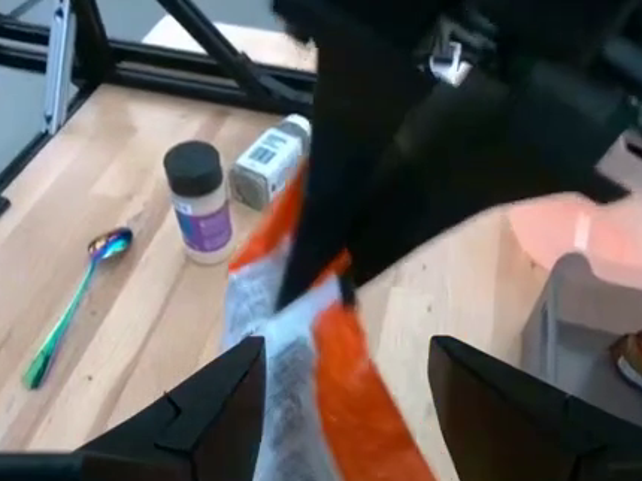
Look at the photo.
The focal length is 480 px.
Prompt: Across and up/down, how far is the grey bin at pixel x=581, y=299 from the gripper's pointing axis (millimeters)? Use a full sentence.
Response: To line the gripper up with the grey bin at pixel x=581, y=299 in its own frame, it should move 215mm right and 100mm down.

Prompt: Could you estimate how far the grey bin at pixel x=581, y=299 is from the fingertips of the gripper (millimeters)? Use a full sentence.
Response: The grey bin at pixel x=581, y=299 sits 350mm from the gripper's fingertips.

